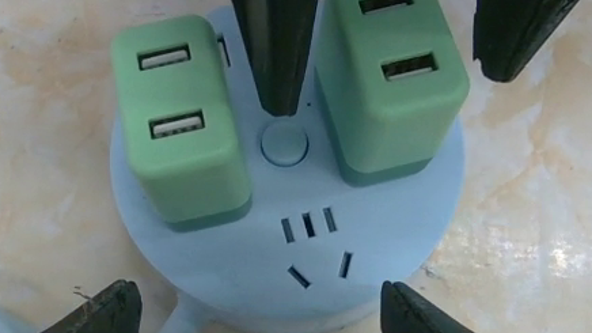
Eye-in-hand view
1. With respect to the image's vertical axis, is the green block-shaped plastic plug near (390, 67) displaced down or up from the pale blue round socket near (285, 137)?
a. up
b. down
a.
2. From the camera's view, does the gripper sit left or right of the green block-shaped plastic plug?
a. right
b. left
b.
3. In the camera view, which way is the pale blue round socket from the green block-shaped plastic plug: left or right?
a. left
b. right
a.
4. After a forward step of 3 cm, would the gripper's fingertips sit short of the pale blue round socket?
a. No
b. Yes
b.
5. Assess: does a 1 cm forward motion of the gripper leave the fingertips short of the green block-shaped plastic plug?
a. No
b. Yes
b.
